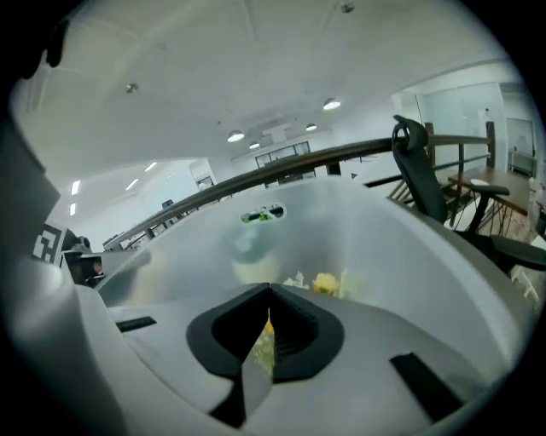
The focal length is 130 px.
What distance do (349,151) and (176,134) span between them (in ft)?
13.498

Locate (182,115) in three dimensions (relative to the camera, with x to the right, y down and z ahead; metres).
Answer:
(-2.452, -2.770, 2.501)

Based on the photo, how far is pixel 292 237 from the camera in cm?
20.9

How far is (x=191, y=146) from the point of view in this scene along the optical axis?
3.362 metres

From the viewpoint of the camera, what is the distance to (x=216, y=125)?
3.795 meters

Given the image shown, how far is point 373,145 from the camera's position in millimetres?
475

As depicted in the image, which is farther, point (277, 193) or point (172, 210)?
point (172, 210)

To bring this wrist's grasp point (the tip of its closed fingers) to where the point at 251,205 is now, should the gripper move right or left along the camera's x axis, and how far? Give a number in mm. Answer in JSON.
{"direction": "left", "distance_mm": 30}

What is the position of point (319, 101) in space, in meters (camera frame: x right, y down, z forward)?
(1.819, -4.593, 3.916)

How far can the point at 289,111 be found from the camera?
4337 mm

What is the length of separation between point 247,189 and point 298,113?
606.9 cm

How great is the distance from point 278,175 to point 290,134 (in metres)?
6.193

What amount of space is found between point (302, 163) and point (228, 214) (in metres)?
0.456

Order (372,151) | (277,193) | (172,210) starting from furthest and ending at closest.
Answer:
(172,210), (372,151), (277,193)

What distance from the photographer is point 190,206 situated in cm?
65.6

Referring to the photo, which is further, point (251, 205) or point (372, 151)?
point (372, 151)

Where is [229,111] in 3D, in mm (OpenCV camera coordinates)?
(-1434, -3408, 3344)

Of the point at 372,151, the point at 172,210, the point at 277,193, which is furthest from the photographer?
the point at 172,210

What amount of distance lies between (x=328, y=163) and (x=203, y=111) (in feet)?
14.085

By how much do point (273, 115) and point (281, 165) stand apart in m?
5.465

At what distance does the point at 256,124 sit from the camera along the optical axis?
4.781m

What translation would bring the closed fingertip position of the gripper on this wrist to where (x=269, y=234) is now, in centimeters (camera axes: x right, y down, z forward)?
(-0.1, -2.3, 11.5)

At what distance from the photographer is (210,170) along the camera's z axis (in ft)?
16.086

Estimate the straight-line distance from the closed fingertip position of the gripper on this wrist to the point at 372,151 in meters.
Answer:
0.717

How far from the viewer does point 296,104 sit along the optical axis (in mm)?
3923
